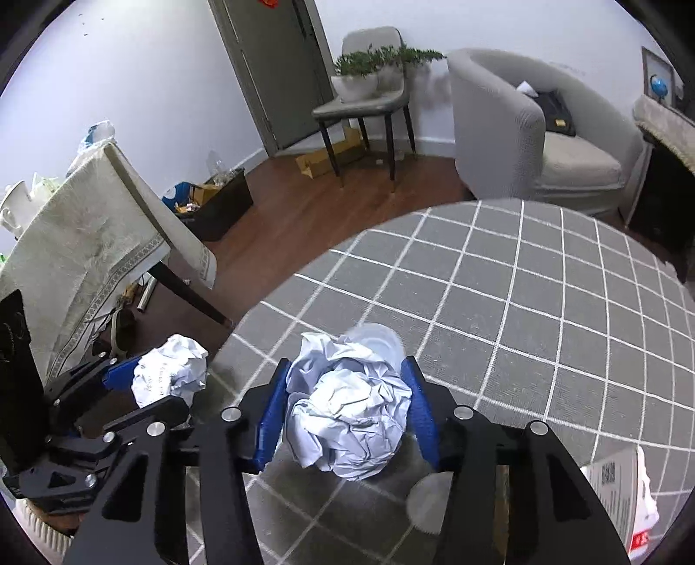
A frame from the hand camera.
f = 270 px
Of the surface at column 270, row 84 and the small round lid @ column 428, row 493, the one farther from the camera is the surface at column 270, row 84.
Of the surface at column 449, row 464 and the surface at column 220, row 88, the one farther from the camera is the surface at column 220, row 88.
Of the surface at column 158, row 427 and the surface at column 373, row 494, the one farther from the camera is the surface at column 373, row 494.
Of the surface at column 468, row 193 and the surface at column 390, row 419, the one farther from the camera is the surface at column 468, row 193.
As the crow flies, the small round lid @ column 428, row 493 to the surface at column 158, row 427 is 115 millimeters.
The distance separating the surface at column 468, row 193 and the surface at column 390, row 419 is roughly 1242 millimeters.
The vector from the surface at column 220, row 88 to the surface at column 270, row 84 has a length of 465 millimeters.
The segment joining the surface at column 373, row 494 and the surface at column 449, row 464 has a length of 63 millimeters.
